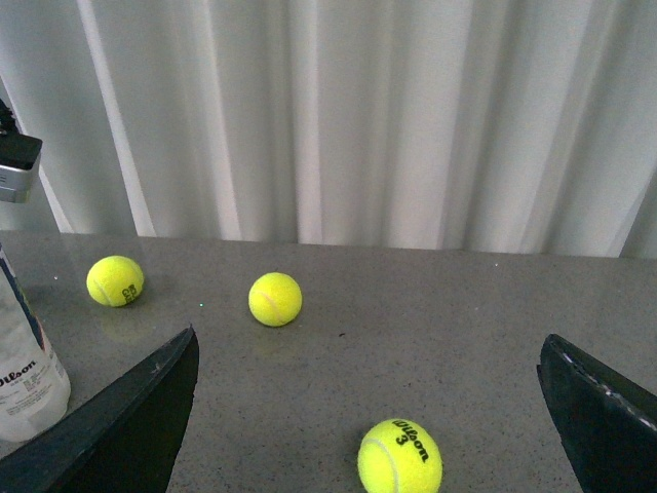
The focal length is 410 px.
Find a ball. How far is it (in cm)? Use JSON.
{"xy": [400, 461], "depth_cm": 30.5}
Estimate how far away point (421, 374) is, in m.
0.460
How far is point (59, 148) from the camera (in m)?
0.660
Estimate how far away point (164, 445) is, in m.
0.084
